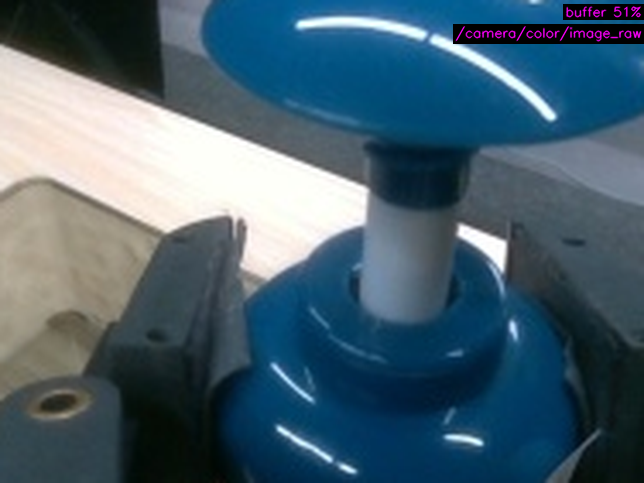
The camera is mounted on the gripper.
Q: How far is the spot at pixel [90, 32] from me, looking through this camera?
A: Estimated at 1.42m.
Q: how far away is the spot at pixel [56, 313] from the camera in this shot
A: 0.34m.
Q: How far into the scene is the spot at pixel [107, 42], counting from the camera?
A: Estimated at 1.43m.
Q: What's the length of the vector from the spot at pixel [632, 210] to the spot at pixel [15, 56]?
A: I get 1.36m.
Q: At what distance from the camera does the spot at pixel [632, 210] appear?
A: 1.59m.
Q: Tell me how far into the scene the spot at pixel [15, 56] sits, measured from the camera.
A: 0.55m, roughly.
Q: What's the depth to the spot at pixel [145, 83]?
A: Somewhere near 1.48m.
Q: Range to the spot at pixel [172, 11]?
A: That's 2.25m.
